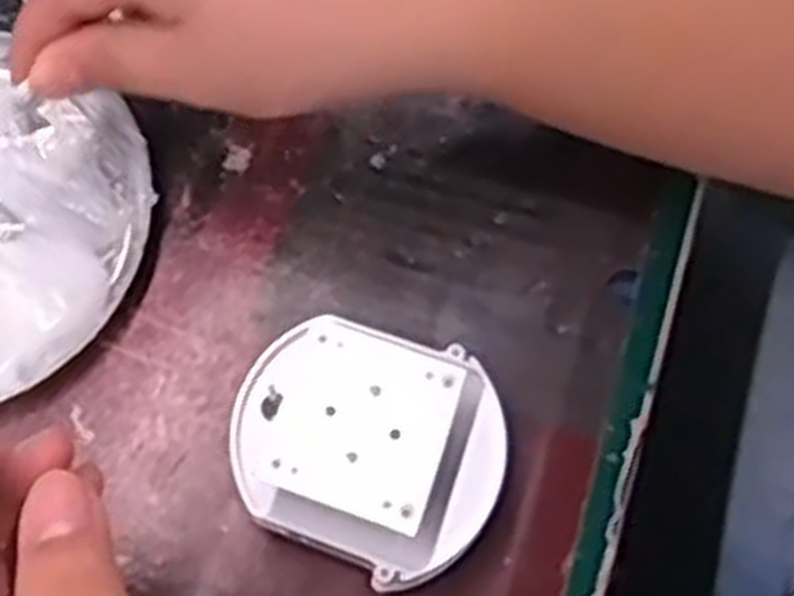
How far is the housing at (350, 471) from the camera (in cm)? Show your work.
Edges: (227, 449), (508, 449)
Actual size ≈ 7.5 cm
Apparent size = 508 - 227 = 281 px
Focal length ≈ 1150 px
Distance = focal length × actual size / apparent size = 1150 × 7.5 / 281 = 30.7 cm
